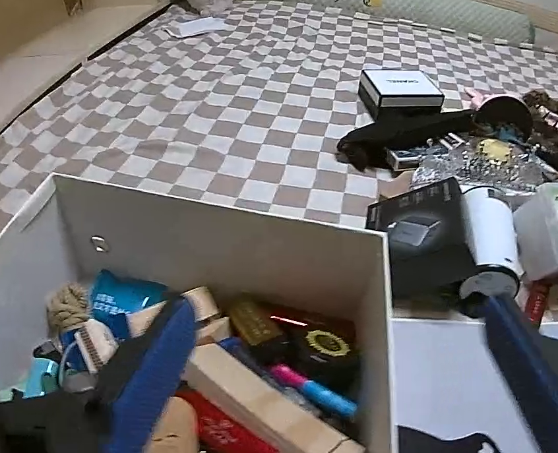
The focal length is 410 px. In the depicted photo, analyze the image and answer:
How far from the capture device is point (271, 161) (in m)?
0.522

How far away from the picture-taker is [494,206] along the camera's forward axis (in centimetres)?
37.7

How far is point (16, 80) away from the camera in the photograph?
0.588 metres

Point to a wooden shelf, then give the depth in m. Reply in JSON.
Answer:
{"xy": [10, 28], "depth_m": 0.680}

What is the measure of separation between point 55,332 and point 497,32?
3.968 ft

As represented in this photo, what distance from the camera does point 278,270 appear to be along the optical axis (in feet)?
0.994

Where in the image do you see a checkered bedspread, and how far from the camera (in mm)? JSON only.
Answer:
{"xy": [221, 107], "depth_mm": 597}

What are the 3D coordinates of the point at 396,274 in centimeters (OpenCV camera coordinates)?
(10.2, 4.3, 34.5)

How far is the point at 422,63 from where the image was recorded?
78.1cm

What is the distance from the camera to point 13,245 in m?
0.245

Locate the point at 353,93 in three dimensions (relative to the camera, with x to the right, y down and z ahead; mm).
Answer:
(125, -229, 664)

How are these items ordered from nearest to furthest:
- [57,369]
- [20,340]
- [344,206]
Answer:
[57,369] < [20,340] < [344,206]

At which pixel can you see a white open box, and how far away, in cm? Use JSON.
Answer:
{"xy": [235, 239], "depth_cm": 29.1}

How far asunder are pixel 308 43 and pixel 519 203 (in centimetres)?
58.3

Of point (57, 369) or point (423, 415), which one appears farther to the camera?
point (423, 415)

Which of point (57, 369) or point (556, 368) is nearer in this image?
point (556, 368)

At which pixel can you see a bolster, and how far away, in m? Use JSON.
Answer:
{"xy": [381, 8], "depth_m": 0.972}

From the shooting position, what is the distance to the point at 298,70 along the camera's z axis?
712mm

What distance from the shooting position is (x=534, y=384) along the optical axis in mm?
75

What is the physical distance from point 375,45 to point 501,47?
0.379m

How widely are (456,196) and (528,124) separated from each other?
0.285 m

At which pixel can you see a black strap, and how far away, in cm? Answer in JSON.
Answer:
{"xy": [401, 133], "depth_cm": 49.7}

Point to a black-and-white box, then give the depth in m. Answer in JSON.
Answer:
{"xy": [401, 90], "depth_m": 0.579}
